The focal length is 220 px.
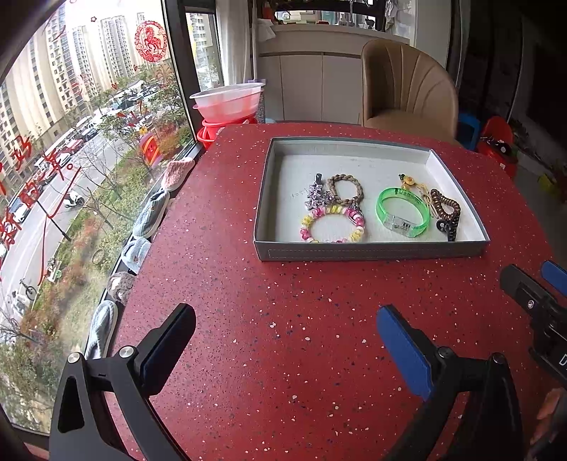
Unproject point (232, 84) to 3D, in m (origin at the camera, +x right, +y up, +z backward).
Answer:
(-0.382, 1.125, -1.228)

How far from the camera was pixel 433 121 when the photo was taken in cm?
78.1

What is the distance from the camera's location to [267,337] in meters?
0.186

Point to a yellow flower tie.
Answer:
(409, 182)

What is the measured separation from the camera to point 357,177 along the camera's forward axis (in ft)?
1.009

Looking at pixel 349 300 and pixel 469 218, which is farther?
pixel 469 218

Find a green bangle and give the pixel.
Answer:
[403, 211]

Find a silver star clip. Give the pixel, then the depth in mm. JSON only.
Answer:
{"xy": [317, 196], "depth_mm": 273}

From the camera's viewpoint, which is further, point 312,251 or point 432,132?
point 432,132

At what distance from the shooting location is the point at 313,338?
18.4 cm

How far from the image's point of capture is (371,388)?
0.150 meters

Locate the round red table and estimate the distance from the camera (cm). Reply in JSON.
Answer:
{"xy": [269, 340], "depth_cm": 18.4}

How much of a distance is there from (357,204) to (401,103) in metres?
1.007

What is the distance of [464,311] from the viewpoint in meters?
0.178

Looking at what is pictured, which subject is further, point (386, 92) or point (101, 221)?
point (386, 92)

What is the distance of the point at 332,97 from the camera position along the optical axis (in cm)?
132.6

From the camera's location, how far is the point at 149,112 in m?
0.732

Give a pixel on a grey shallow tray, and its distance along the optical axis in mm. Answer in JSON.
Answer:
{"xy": [369, 250], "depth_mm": 208}

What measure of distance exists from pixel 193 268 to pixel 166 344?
167mm

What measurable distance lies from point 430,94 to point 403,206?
986mm

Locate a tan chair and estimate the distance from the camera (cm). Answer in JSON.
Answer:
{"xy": [408, 89], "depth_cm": 77.2}

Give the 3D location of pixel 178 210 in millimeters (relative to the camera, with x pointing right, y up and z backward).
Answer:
(-156, 46, -289)

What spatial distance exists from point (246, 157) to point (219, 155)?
58 millimetres
